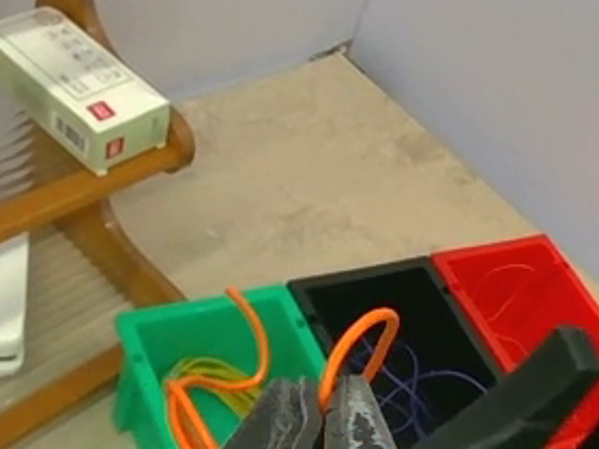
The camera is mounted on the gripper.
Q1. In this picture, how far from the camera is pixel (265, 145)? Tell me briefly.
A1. 85.2 cm, roughly.

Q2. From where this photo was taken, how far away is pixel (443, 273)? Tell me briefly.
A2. 67.8 cm.

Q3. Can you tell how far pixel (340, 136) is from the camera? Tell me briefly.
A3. About 89.0 cm.

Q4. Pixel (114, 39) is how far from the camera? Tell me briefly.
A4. 76.2 cm from the camera.

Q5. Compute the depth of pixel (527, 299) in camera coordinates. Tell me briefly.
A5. Roughly 75.4 cm.

